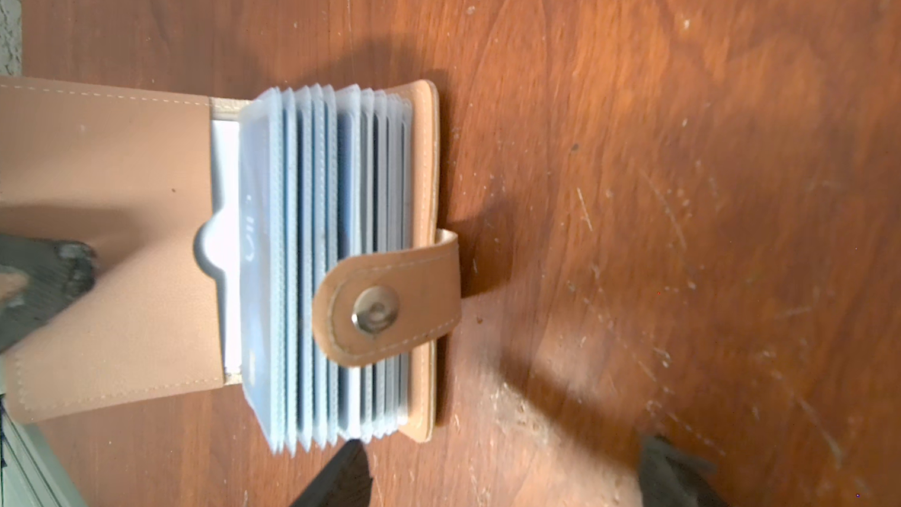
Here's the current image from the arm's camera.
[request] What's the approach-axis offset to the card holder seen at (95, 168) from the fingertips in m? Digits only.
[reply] 0.050
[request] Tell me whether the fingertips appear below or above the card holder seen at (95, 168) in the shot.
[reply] below
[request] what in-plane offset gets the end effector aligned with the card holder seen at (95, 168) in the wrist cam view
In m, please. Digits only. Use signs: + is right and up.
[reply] [-0.123, +0.052]
